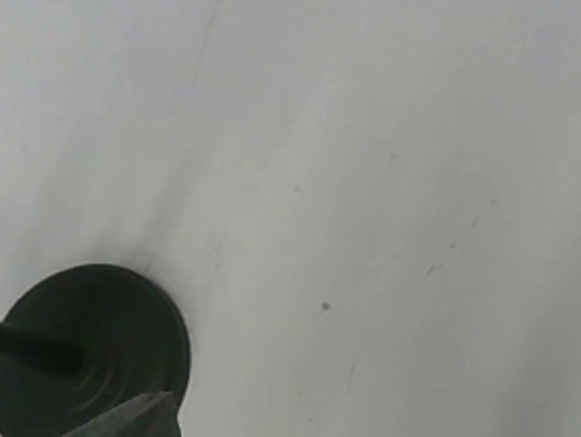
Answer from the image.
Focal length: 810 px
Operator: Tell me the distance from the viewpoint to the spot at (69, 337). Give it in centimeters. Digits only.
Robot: 44.6
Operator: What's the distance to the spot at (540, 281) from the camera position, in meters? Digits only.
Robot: 0.382
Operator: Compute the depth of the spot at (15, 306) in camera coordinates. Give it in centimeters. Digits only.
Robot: 46.6
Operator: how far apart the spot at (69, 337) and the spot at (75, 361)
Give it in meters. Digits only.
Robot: 0.018
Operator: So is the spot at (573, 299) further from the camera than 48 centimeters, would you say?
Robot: no
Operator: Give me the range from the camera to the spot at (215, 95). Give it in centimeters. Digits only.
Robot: 48.5
